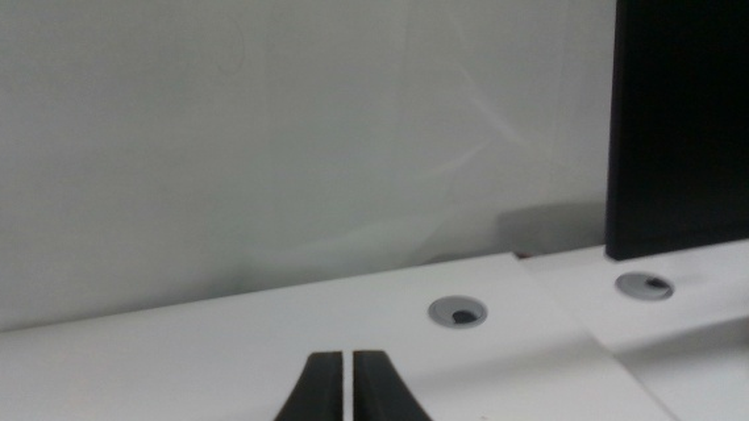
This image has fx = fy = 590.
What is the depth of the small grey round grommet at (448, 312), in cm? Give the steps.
Actual size: about 5.6 cm
Endpoints: (428, 312), (486, 312)
Apparent size = 486 - 428 = 58 px
Distance from the camera = focal length * actual size / apparent size = 590 * 5.6 / 58 = 57.0 cm
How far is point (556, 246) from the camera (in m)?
0.776
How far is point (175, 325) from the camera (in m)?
0.611
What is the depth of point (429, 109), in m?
0.650
